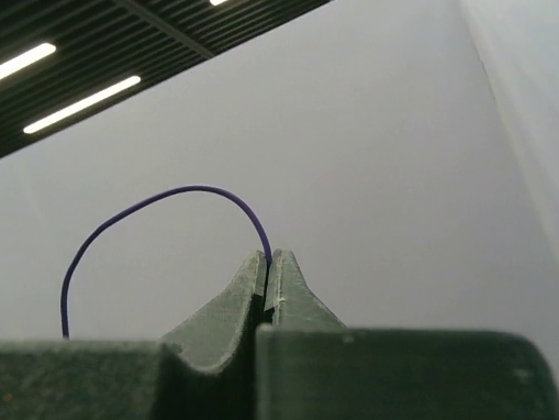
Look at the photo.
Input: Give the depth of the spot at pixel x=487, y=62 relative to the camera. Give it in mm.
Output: About 723 mm from the camera.
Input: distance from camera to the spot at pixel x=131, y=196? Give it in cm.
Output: About 86.3 cm.
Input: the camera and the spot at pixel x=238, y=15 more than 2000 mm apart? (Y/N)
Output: Y
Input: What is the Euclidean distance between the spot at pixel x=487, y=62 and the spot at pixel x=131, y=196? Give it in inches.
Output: approx 25.1 in
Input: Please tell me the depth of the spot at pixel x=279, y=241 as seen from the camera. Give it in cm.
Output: Roughly 81.7 cm from the viewpoint.
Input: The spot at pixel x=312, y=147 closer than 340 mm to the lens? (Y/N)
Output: N
